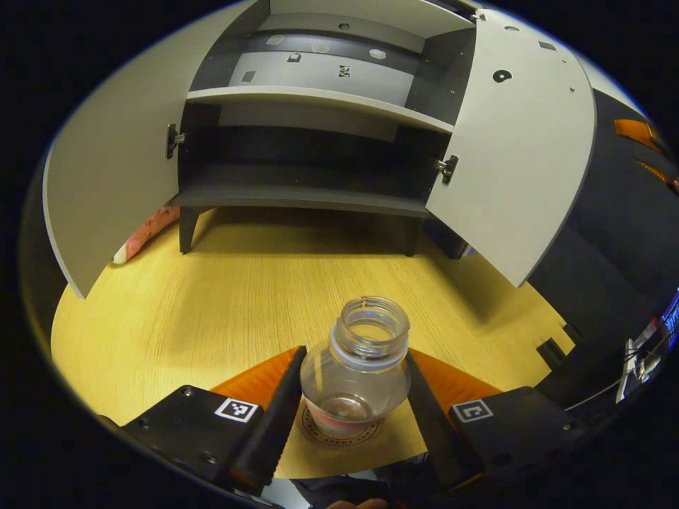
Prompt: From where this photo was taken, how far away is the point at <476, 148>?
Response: About 25.9 centimetres

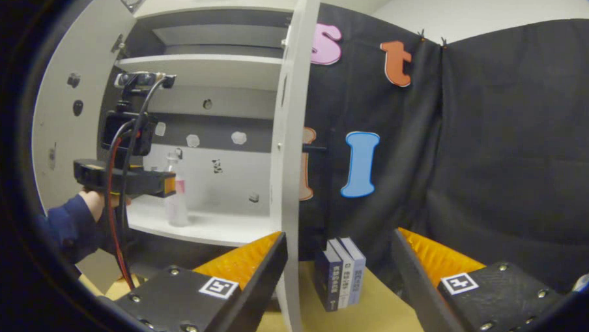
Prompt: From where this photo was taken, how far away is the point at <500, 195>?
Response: About 49.7 centimetres

